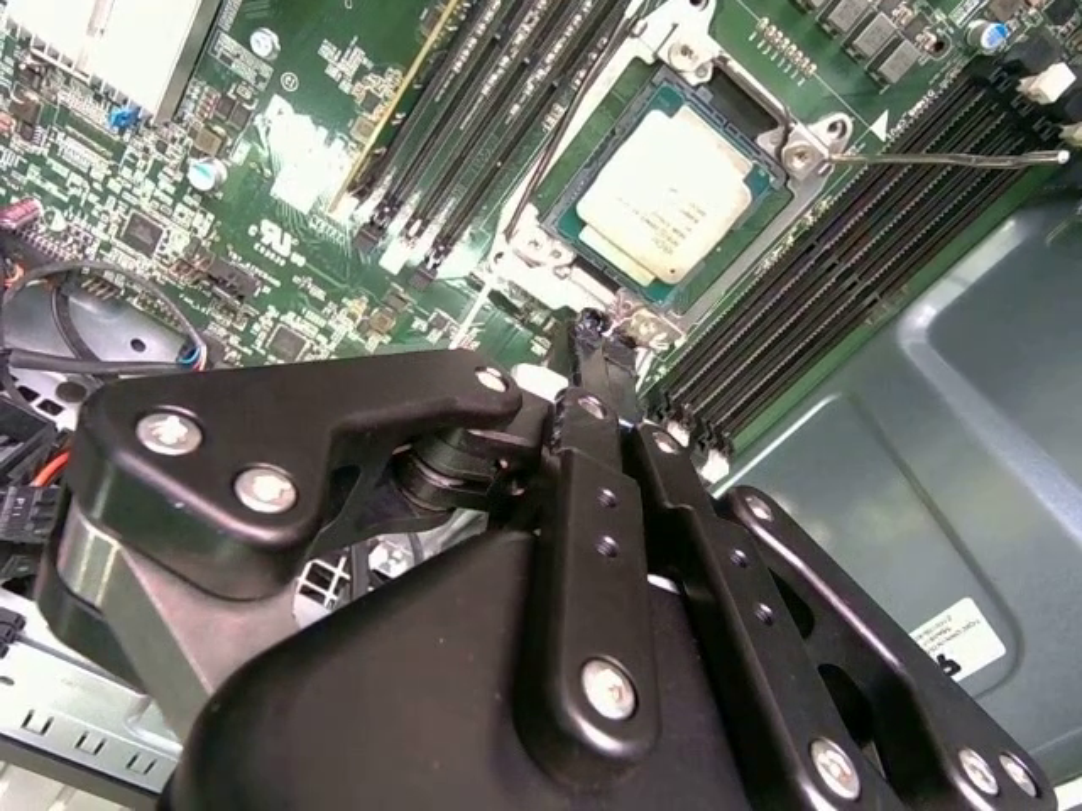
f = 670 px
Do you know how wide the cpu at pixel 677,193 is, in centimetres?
4.8
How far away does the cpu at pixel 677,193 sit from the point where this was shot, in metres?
0.202
